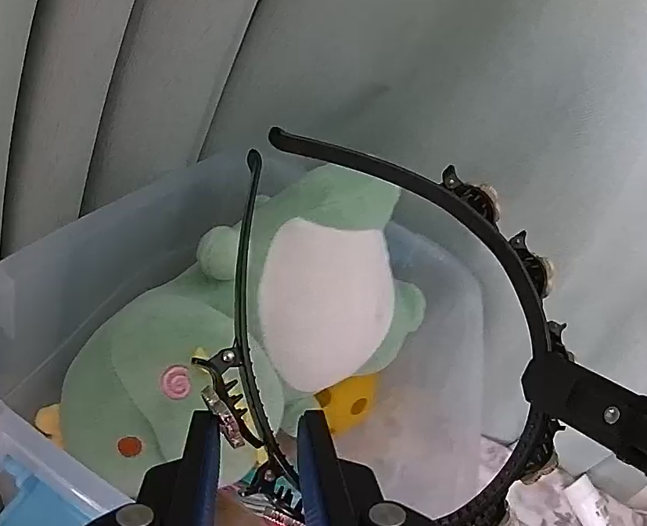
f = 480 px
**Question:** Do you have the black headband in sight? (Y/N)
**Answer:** Y.

